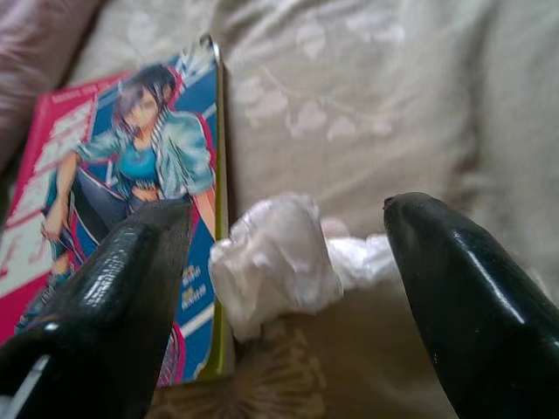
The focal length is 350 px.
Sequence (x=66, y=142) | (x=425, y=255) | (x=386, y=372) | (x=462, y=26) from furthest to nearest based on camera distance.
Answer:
1. (x=66, y=142)
2. (x=462, y=26)
3. (x=386, y=372)
4. (x=425, y=255)

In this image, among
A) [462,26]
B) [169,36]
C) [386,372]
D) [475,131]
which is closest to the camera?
[386,372]

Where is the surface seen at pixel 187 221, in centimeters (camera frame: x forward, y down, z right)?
(9.8, 0.4, -2.6)

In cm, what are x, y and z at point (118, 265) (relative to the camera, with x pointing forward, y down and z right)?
(6.1, 1.0, -2.8)

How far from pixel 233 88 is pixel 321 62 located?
5.3 cm

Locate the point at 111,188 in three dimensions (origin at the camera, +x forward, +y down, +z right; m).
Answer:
(0.181, -0.010, -0.087)

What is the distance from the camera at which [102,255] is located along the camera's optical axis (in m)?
0.063

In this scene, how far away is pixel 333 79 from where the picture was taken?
0.189 metres

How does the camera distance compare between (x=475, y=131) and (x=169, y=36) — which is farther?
(x=169, y=36)

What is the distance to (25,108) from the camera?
22.5cm

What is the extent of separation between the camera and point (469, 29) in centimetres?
17.7

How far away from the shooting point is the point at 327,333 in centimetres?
13.5

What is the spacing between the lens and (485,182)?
0.472ft

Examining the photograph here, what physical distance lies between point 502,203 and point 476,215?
0.013 meters

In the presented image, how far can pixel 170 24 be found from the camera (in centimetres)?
24.7

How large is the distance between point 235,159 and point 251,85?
0.051 meters

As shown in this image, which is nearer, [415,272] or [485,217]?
[415,272]

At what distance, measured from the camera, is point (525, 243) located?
0.442ft

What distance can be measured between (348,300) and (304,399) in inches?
1.68

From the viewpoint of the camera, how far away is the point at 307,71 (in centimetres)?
19.7

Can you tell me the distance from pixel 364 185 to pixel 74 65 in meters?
0.230

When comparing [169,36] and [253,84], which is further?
[169,36]

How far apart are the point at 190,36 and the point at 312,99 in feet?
0.351
